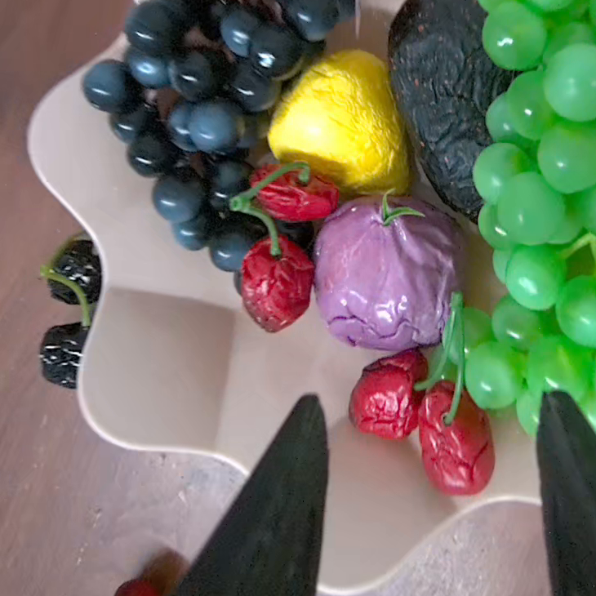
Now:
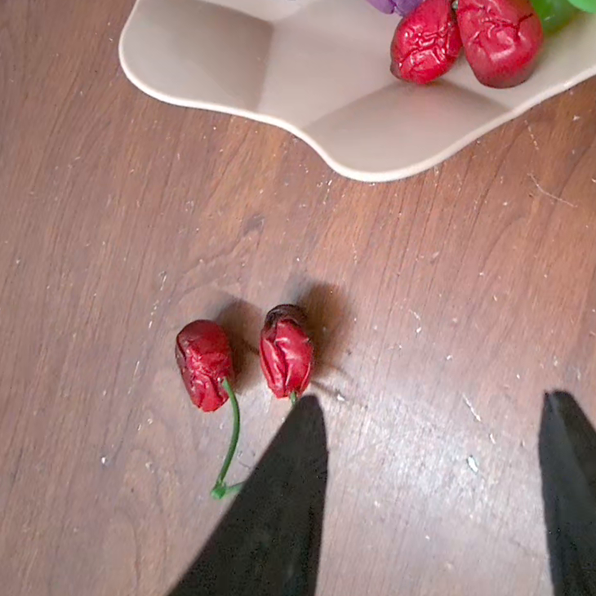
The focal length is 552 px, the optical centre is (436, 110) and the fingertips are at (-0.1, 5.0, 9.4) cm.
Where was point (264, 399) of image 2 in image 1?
out of view
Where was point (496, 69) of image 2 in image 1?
[451, 488]
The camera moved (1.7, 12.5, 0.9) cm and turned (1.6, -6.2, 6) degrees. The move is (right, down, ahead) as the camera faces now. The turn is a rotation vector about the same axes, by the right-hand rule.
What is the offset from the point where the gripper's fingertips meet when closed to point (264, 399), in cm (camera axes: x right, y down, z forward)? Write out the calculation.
Match in image 1: out of view, so can't triangulate
Depth ≈ 23.3 cm
Right of the camera ≈ -7.3 cm
Down from the camera ≈ 11.4 cm
Offset = (right, down, depth) - fingertips = (-7.3, 11.4, 23.3) - (-0.1, 5.0, 9.4) = (-7.2, 6.4, 13.9) cm
If I closed now, would that point be between the fingertips? no
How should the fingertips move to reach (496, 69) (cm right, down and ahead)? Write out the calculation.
Match in image 1: (451, 488)
Lens distortion: small
With the camera's turn undone = (451, 488) rotated by (-1.6, 6.2, -6) degrees = (554, 509)
Disparity in y = 509 - 69 = 440 px
Pixels from centre = 509 - 110 = 399 px
Depth = (focal length × move down - pixels from centre × move ahead) / disparity = (552 × 12.5 - 399 × 0.9) / 440 = (6900 - 359.1) / 440 = 6540.9 / 440 = 14.9 cm
Right of the camera = (x - centre x) × depth / focal length = (496 - 436) × 14.9 / 552 = 1.6 cm
Down from the camera = (y - centre y) × depth / focal length = (69 - 110) × 14.9 / 552 = -1.1 cm
Offset = (right, down, depth) - fingertips = (1.6, -1.1, 14.9) - (-0.1, 5.0, 9.4) = (1.7, -6.1, 5.5) cm
If I closed now, would that point be between the fingertips? no
